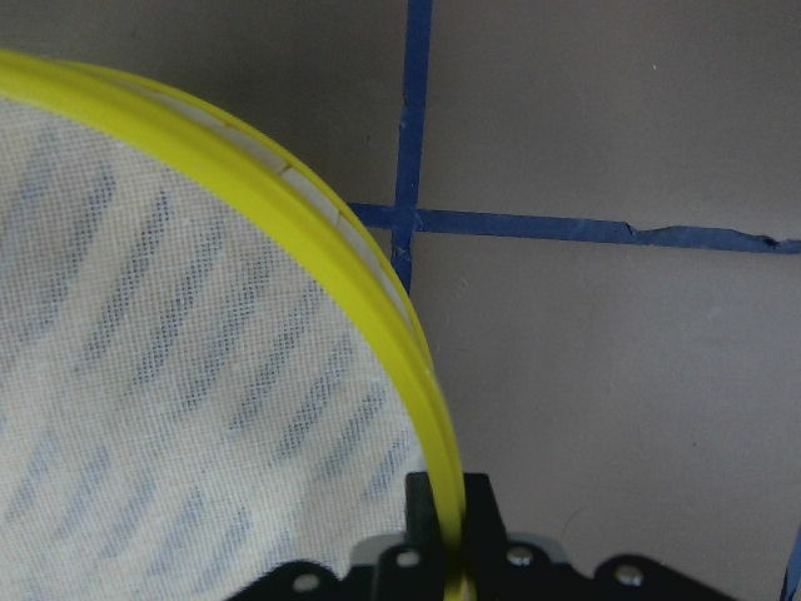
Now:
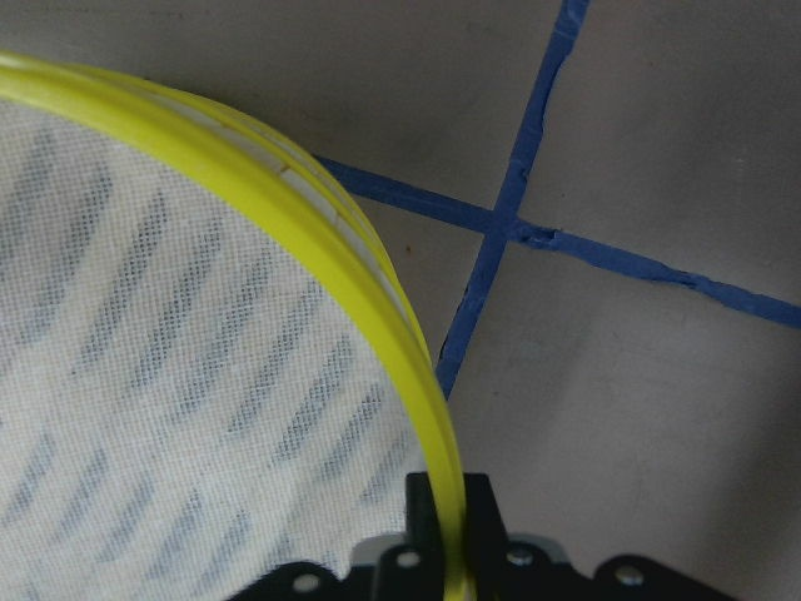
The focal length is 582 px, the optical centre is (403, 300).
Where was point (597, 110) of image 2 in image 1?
out of view
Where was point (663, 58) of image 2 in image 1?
out of view
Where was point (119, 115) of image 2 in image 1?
moved
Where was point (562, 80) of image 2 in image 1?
out of view
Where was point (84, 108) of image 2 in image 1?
moved
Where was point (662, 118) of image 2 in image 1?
out of view
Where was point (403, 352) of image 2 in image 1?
moved
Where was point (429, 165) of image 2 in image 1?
out of view
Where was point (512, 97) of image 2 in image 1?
out of view
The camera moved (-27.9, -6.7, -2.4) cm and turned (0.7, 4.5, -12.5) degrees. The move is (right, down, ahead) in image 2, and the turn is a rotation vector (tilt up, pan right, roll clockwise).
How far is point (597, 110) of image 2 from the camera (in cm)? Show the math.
In image 1: out of view, so can't triangulate
Depth by eye ≈ 23.3 cm
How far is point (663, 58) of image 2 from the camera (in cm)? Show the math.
In image 1: out of view, so can't triangulate
Depth by eye ≈ 23.0 cm
